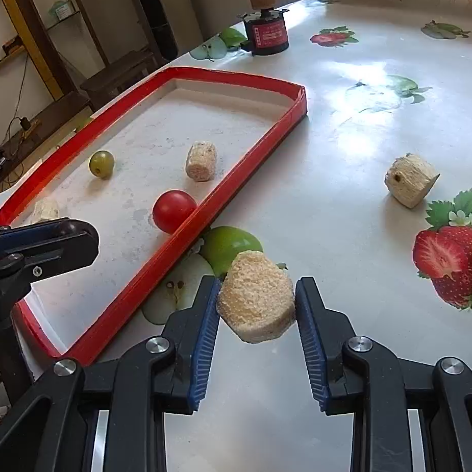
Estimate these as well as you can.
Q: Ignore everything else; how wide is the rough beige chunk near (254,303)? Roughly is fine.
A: Close to 3 centimeters.
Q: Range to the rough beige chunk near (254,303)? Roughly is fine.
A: It's roughly 10 centimeters from the lens.
